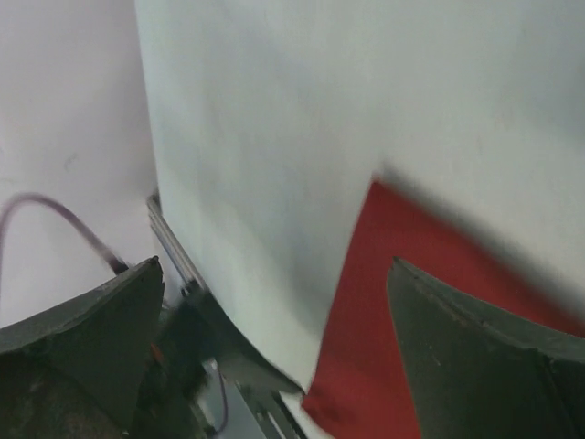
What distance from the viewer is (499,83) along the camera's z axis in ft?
0.514

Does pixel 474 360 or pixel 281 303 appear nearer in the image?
pixel 474 360

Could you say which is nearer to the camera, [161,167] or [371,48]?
[371,48]

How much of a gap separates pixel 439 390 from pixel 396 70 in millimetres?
149

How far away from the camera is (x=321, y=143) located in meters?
0.260

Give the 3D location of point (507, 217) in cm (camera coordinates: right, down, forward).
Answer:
(9.2, -0.1, 17.2)

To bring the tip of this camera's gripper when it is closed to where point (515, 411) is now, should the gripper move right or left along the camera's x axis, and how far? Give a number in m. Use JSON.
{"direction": "right", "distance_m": 0.046}

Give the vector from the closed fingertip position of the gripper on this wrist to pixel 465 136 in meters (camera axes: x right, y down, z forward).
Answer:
(0.083, -0.053, 0.026)

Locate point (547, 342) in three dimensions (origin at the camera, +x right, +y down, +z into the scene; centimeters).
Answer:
(4.7, 2.3, 7.4)

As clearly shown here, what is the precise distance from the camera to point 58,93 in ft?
1.823

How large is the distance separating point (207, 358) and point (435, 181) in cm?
24.1

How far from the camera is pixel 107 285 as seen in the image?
10.9 cm

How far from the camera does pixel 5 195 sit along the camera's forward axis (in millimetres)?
599

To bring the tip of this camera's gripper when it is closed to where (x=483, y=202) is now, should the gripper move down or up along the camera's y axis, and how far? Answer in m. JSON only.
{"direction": "up", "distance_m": 0.025}

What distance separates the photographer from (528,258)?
0.169m

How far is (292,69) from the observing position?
10.23 inches

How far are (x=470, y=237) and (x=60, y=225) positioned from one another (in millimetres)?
708

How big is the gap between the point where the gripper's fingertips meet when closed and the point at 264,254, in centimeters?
24.2

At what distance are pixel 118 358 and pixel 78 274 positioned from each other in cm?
78.4

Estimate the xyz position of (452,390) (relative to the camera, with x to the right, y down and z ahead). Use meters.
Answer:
(0.038, 0.041, 0.094)

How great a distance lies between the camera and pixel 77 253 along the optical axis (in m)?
0.749

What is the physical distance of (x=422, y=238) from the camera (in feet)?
0.692

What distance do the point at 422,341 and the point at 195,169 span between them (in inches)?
16.24

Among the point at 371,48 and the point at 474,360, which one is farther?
the point at 371,48

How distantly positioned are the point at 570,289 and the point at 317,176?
0.160 metres

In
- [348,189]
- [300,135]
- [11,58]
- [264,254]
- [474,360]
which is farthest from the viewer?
[11,58]

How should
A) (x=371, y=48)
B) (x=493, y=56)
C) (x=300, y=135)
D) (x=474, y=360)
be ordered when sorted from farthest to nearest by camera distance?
1. (x=300, y=135)
2. (x=371, y=48)
3. (x=493, y=56)
4. (x=474, y=360)
